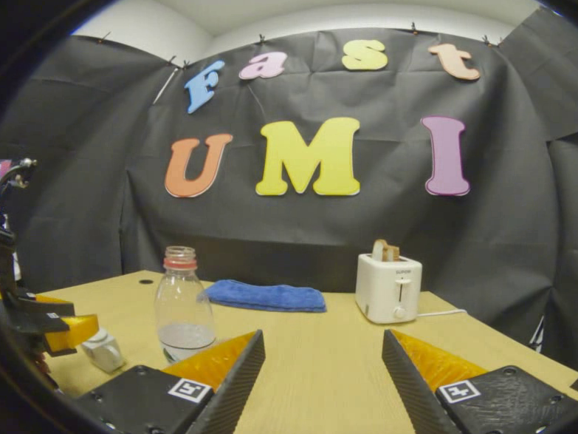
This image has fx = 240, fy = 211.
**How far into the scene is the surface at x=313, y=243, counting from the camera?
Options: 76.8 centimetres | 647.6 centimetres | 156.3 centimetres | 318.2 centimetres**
76.8 centimetres

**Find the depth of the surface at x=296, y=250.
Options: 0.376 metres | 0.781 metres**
0.781 metres

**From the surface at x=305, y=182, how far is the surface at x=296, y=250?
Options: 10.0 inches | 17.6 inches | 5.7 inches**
10.0 inches

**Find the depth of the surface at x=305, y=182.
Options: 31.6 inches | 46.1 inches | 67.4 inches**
31.6 inches

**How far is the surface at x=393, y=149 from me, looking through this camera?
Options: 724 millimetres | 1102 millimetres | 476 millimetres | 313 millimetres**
724 millimetres

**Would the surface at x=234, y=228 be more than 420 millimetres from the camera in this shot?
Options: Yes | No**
Yes

